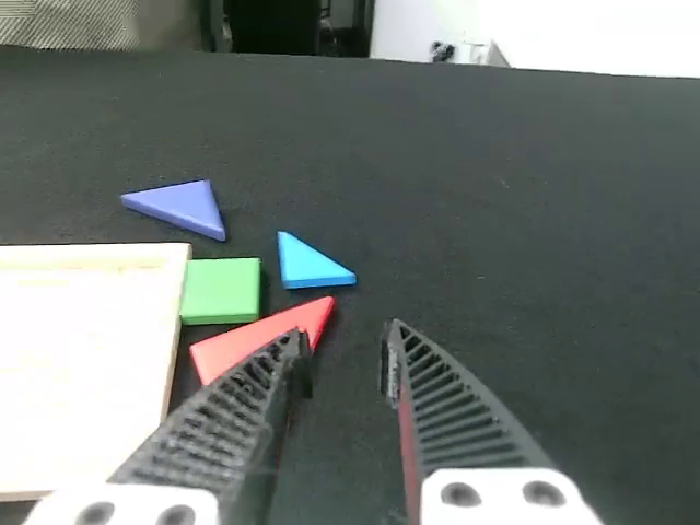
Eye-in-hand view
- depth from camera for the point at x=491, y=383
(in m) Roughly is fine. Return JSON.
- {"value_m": 0.22}
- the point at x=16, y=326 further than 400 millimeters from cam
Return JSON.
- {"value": false}
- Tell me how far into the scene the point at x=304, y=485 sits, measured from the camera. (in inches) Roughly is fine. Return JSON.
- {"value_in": 7}
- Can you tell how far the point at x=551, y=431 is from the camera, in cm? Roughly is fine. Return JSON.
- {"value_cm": 21}
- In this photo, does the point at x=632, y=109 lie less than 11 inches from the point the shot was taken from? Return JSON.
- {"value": false}
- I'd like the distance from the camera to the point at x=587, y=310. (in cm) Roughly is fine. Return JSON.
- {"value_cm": 25}
